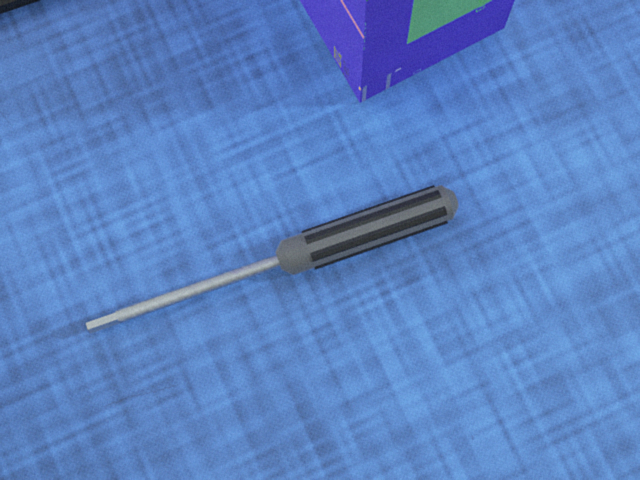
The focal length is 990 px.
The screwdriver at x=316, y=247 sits 12.1 inches from the camera.
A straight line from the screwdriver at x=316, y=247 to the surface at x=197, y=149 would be 2.2 inches long.
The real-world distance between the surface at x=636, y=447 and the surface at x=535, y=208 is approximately 3.2 inches.
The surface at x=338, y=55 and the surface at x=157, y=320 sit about 4.1 inches from each other.
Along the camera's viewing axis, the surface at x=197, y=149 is 12.9 inches out.
